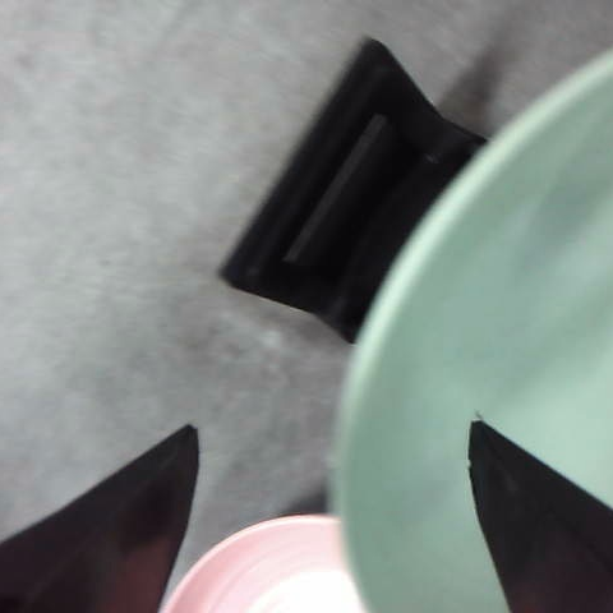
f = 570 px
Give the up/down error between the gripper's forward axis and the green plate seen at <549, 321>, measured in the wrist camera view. 1.0 cm up
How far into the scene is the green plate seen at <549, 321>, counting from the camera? 16.0 cm
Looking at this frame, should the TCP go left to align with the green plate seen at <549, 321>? nope
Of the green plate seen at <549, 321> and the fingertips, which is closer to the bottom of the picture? the fingertips
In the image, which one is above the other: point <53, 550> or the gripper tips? the gripper tips
